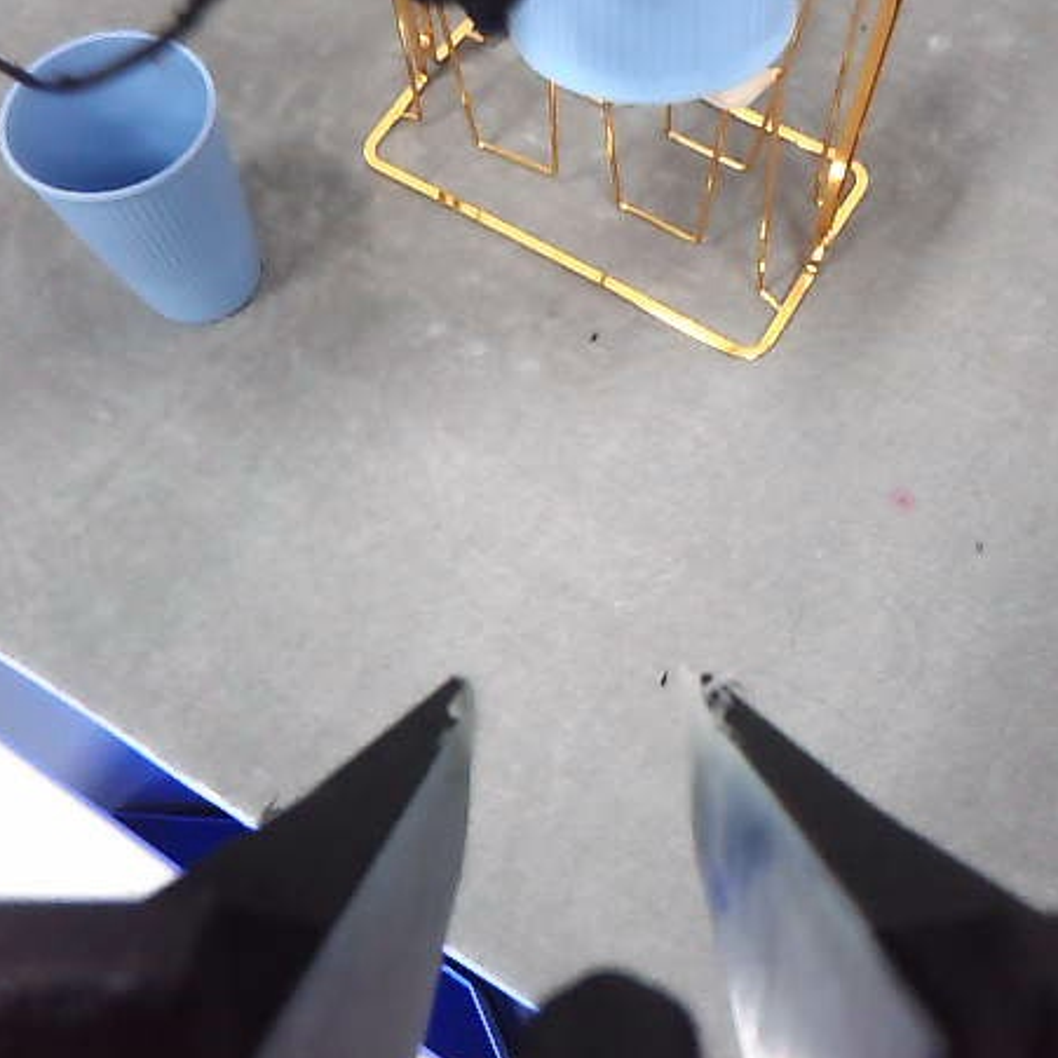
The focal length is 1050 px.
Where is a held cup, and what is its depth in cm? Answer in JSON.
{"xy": [650, 10], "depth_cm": 30.3}
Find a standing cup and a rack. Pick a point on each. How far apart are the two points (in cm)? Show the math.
Standing cup: at (132, 160), depth ≈ 46.3 cm
Rack: at (758, 353), depth ≈ 48.8 cm
Difference in the image plane ≈ 28.8 cm
Depth difference = 48.8 - 46.3 = 2.5 cm
Total distance = √(difference in the image plane² + depth difference²) = √(28.8² + 2.5²) = 28.9 cm
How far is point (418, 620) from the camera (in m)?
0.441
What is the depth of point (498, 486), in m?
0.464
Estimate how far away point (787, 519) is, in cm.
45.9
